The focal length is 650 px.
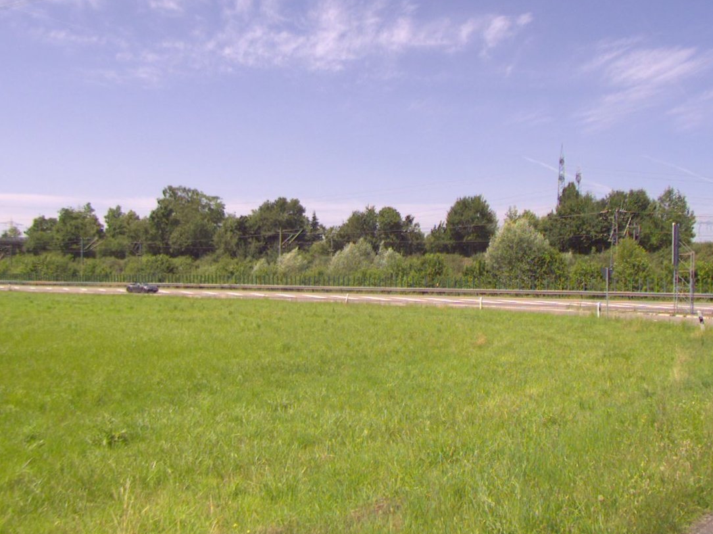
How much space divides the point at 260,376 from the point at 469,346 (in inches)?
338

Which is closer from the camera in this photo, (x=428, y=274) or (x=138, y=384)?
(x=138, y=384)

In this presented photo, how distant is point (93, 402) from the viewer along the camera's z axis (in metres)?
11.4

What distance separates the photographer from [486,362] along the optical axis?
1693 centimetres

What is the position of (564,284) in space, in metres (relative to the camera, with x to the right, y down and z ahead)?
(19.91, 1.58, 63.45)

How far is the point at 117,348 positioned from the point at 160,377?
5796 mm

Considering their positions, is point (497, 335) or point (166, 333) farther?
point (497, 335)

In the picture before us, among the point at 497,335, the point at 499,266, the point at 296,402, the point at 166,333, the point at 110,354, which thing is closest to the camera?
the point at 296,402

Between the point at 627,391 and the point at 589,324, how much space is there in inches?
769

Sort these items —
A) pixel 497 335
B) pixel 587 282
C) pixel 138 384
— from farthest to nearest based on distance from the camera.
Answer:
pixel 587 282, pixel 497 335, pixel 138 384

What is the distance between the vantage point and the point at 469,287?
6793 centimetres

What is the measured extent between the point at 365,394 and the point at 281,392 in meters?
1.57

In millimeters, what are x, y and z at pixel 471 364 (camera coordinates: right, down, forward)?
(2868, 2341, 16351)

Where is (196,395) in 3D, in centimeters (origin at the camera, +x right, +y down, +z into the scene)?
(-303, 234, 1221)

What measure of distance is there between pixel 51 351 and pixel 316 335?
944cm

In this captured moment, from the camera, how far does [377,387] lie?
13.0 m

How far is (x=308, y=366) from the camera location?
52.4ft

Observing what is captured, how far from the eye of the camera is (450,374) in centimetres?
1491

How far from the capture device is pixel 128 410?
420 inches

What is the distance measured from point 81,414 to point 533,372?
33.2ft

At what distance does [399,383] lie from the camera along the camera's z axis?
13.7 m

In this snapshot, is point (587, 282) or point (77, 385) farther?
point (587, 282)

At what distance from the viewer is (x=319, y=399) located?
11385 millimetres
